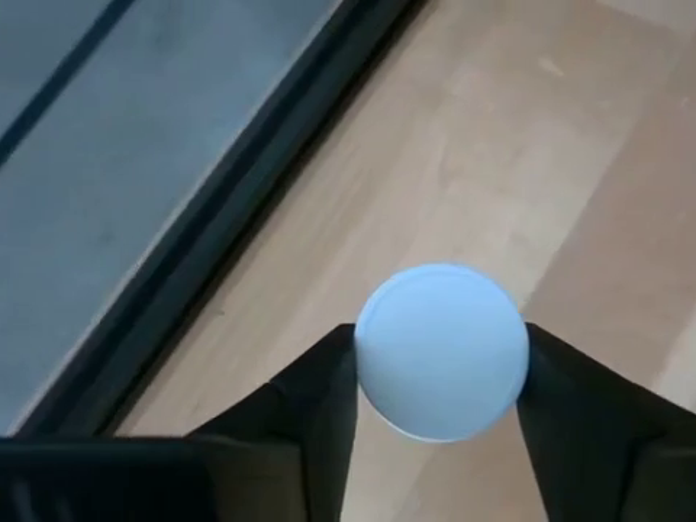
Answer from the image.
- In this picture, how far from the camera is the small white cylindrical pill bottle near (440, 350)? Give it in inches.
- Approx. 3.6 inches
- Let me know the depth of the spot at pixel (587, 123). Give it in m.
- Approx. 0.167 metres
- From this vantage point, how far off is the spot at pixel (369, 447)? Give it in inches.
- Approx. 5.9 inches
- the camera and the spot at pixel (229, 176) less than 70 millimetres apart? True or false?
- False
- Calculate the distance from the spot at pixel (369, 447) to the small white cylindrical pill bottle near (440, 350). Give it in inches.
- Approx. 2.9 inches
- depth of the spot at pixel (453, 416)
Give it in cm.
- Approx. 9.0 centimetres
